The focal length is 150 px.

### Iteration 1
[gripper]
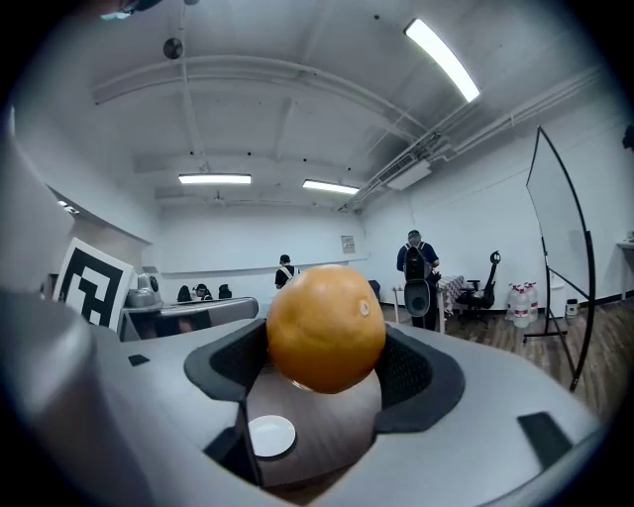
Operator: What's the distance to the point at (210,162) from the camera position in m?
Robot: approximately 2.54 metres
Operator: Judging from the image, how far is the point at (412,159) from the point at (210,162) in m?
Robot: approximately 4.09 metres
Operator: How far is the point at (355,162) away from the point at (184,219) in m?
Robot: approximately 4.71 metres
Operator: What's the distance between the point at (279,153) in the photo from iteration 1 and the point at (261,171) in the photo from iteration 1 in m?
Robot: approximately 0.77 metres
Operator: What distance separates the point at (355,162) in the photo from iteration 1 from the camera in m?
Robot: approximately 3.26 metres

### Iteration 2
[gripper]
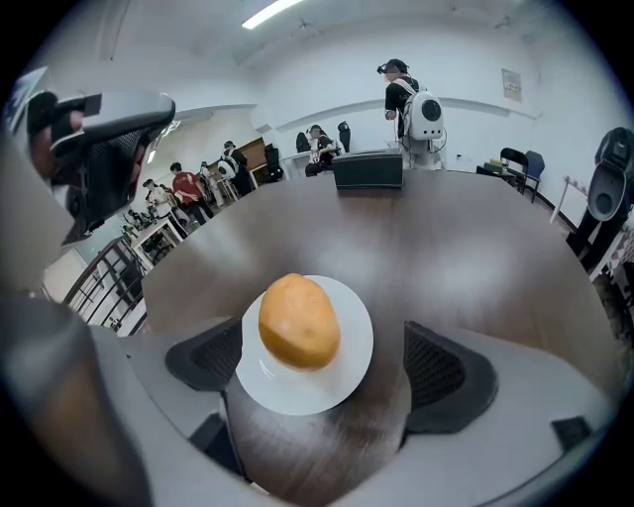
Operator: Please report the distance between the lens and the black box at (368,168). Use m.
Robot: approximately 0.40 metres
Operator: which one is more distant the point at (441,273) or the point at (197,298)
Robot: the point at (197,298)
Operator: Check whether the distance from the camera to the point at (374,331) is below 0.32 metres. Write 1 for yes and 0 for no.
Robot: 1
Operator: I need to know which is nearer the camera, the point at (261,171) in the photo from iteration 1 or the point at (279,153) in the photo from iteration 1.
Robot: the point at (279,153) in the photo from iteration 1
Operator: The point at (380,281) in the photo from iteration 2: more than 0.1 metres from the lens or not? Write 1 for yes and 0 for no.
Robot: 1
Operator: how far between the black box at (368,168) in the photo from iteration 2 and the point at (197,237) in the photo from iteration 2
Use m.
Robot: approximately 0.68 metres
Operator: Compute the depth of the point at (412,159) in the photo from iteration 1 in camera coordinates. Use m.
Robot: approximately 2.39 metres
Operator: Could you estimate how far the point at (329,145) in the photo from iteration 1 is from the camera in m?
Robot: approximately 2.74 metres
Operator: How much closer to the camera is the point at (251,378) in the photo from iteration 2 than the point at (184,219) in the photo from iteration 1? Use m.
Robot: 3.17 metres
